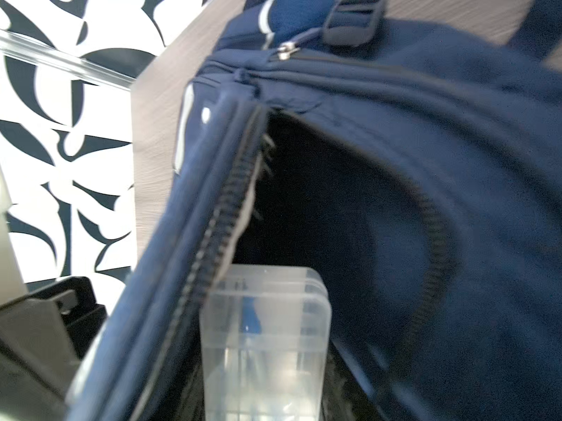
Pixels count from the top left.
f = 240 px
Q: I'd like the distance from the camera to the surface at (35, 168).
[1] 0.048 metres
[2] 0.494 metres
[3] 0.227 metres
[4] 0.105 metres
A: 2
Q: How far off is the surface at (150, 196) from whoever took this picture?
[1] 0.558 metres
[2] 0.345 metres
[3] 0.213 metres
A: 1
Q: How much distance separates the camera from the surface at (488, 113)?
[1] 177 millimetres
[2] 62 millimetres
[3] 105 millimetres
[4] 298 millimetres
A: 3
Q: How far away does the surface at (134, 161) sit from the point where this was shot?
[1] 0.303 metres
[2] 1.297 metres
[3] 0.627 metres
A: 3
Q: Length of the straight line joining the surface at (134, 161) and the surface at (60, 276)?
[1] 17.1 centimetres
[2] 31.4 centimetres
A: 2
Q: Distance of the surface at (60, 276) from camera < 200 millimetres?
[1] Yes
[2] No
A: 2
